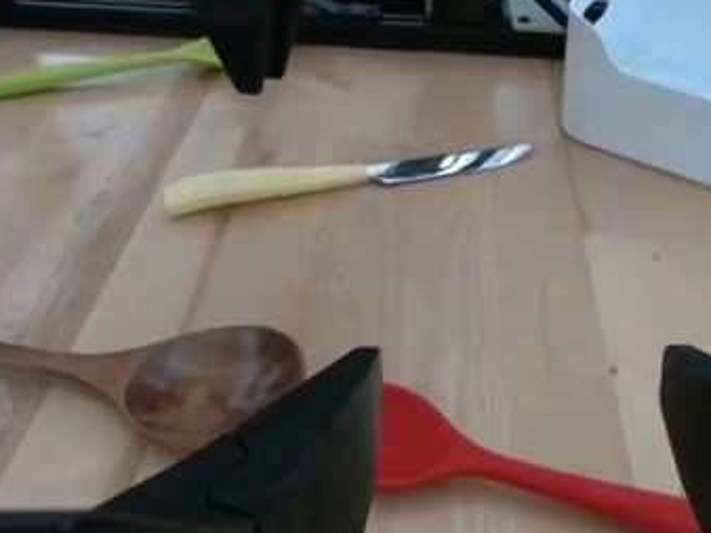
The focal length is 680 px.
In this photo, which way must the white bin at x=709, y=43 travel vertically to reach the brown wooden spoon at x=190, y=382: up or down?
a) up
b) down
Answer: b
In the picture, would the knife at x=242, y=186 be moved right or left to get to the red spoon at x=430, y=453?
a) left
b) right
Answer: b
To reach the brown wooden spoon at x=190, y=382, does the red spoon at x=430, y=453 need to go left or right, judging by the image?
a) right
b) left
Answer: b
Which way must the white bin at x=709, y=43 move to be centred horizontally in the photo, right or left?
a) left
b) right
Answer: a
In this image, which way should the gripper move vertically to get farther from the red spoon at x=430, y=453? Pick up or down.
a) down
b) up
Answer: b
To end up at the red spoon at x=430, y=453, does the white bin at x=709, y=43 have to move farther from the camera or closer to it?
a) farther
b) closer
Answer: b
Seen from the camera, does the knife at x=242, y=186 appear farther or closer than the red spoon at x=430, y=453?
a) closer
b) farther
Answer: b
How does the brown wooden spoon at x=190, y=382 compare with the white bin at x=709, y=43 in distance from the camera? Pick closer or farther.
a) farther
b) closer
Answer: b
